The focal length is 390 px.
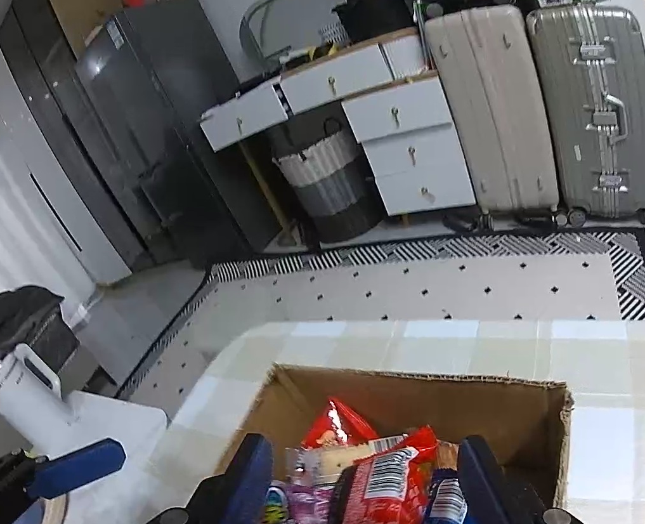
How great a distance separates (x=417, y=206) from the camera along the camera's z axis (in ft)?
4.680

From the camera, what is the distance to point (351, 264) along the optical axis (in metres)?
1.485

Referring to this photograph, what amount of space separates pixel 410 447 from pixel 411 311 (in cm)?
96.8

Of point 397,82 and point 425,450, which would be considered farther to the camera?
point 397,82

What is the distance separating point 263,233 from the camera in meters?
1.939

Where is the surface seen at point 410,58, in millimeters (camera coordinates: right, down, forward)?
(260, -683, 1128)

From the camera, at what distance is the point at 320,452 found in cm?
21.3

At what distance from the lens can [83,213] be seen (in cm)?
247.5

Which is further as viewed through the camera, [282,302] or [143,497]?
[282,302]

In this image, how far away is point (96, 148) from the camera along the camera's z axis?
1970 millimetres

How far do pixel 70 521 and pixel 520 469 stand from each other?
696 mm

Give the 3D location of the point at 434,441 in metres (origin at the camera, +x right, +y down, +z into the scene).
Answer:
(0.050, 0.081, 0.157)

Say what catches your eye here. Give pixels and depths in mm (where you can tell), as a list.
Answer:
- purple pack (282, 516): 154 mm
- red packet (384, 510): 136 mm
- open cardboard box (531, 415): 164 mm
- kettle (22, 389)

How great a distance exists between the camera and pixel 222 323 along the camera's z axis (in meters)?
1.577

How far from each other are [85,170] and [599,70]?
2650mm

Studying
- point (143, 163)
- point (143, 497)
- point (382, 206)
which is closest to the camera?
point (143, 497)

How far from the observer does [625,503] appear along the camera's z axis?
15.0 cm

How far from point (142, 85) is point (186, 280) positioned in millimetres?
1154
